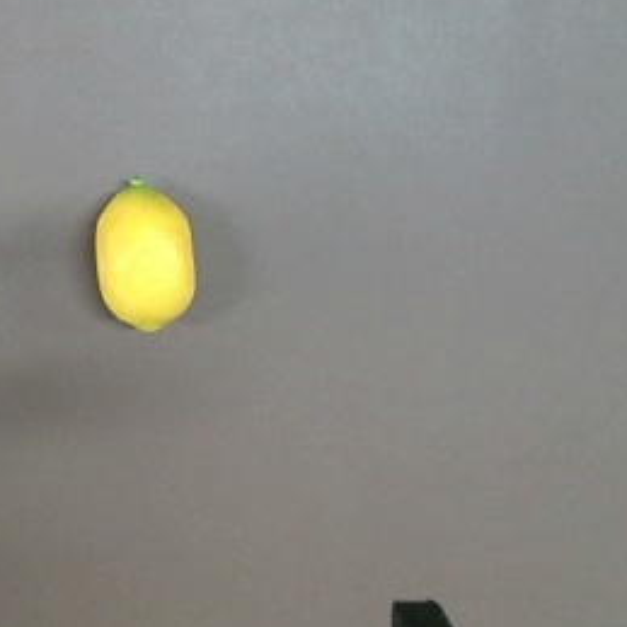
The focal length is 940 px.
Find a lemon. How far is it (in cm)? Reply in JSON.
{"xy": [144, 252], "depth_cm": 54.4}
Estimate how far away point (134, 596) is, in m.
0.64
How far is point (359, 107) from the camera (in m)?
0.59
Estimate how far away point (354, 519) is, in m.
0.63
